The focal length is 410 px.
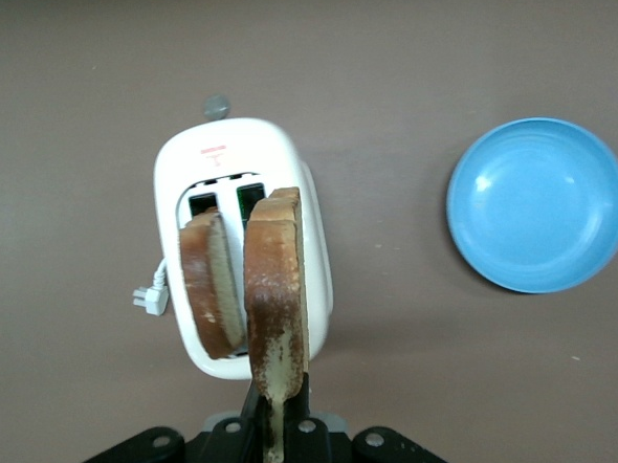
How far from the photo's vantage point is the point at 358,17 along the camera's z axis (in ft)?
1.614

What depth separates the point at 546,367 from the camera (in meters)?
0.478

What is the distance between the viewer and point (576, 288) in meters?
0.478

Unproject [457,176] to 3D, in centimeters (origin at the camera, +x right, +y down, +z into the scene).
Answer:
(16.8, -6.2, 46.3)

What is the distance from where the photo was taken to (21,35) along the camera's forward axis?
1.678 ft

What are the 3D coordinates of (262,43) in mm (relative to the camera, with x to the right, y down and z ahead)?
(-57, -229, 497)

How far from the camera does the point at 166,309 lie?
0.498 m

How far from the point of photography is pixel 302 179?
34.6cm

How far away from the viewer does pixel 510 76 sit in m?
0.484

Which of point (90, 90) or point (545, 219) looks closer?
point (545, 219)

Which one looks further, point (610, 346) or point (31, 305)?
point (31, 305)

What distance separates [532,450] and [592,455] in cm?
6.8

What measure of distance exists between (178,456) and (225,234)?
0.239 m

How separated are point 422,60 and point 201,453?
1.623 feet

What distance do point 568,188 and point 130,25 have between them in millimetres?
563

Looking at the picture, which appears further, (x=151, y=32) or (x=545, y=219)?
(x=151, y=32)

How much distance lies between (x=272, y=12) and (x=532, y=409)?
1.875ft

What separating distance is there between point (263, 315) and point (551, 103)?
0.498 m

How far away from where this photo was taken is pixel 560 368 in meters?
0.477

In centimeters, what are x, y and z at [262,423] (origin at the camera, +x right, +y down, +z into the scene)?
(-1.5, 6.2, 12.9)

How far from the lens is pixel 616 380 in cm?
47.4
